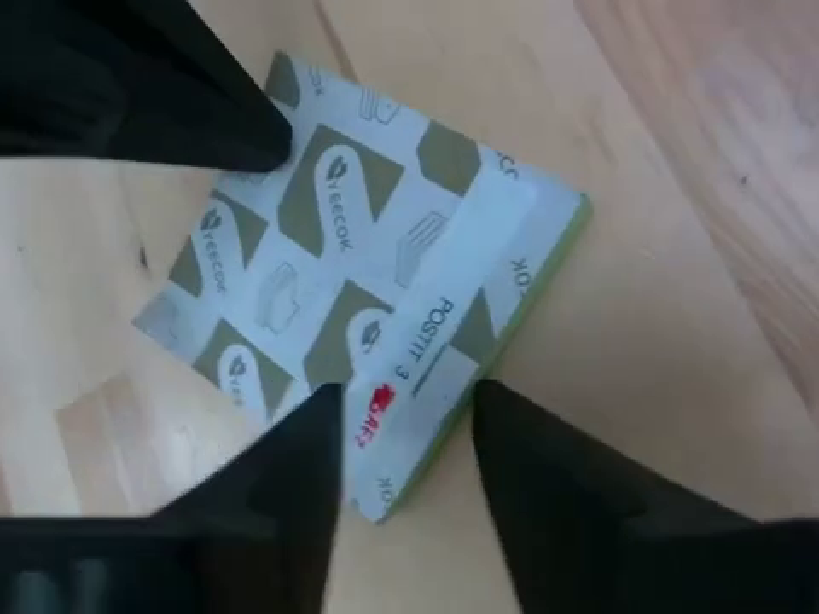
Along the tool axis, the packet at pixel (355,290) sits beyond the tool tip by 15 mm.
Centering the claw on the packet at pixel (355,290) means moving it 10 mm left and 18 mm up.
